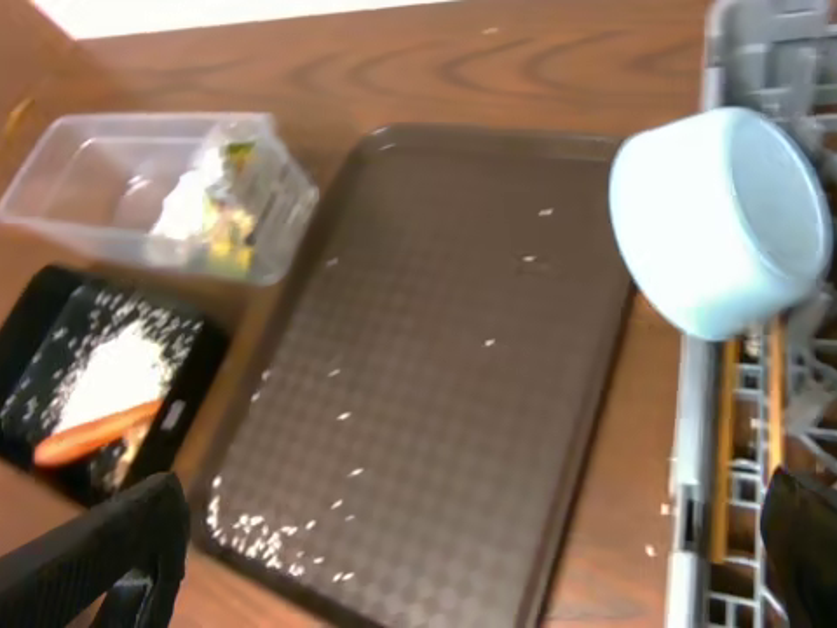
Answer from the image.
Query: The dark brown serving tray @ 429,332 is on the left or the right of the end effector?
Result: left
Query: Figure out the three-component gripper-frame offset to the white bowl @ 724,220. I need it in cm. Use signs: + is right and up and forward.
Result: 10.5, 0.6, 16.5
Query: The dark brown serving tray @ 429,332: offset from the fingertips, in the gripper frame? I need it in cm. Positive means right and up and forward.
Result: -3.9, -13.3, 33.3
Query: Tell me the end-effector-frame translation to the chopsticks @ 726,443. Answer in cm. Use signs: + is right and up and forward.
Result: 14.6, -13.8, 19.9
